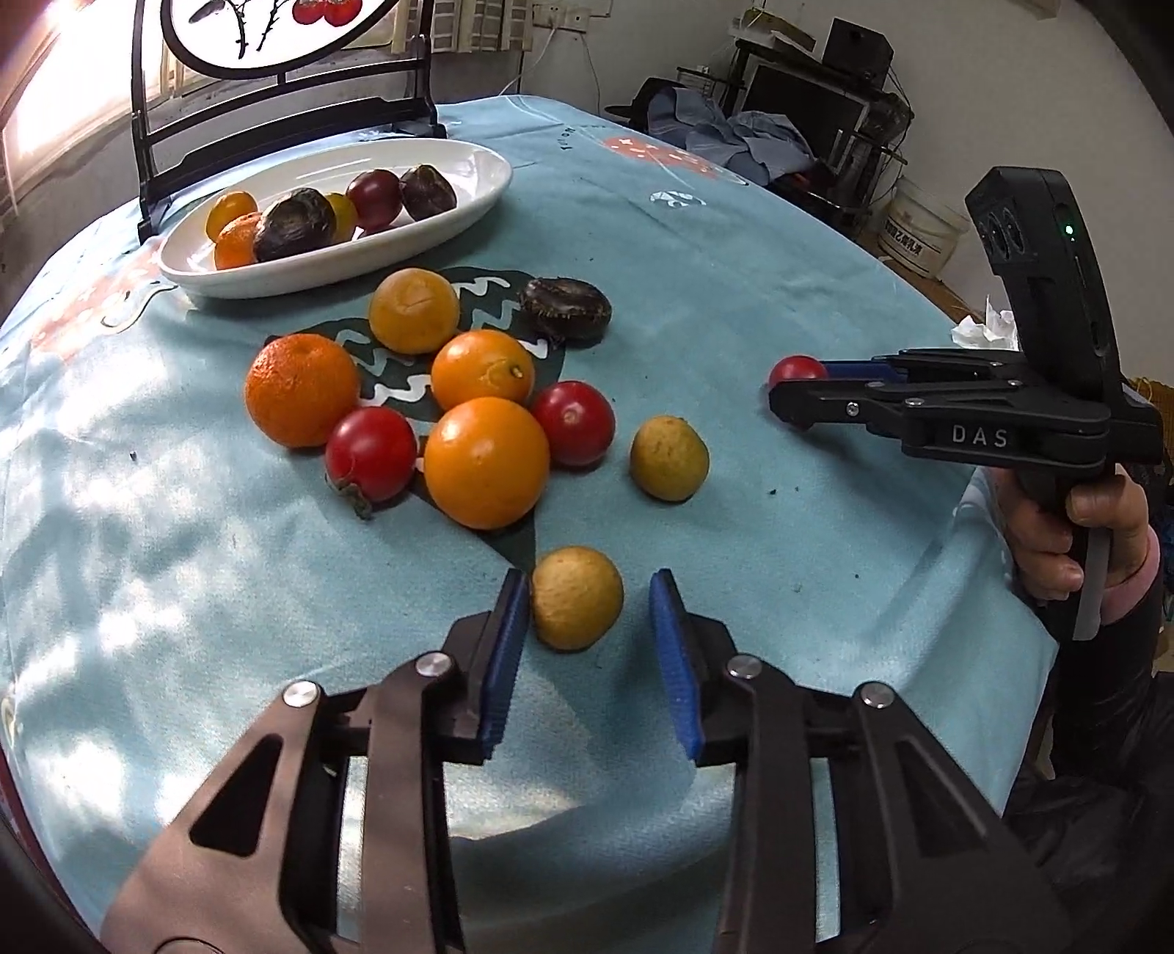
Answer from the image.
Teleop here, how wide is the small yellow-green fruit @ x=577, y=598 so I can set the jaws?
2.4 cm
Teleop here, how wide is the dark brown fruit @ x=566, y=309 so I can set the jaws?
4.1 cm
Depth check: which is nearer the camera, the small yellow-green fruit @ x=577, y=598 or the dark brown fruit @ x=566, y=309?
the small yellow-green fruit
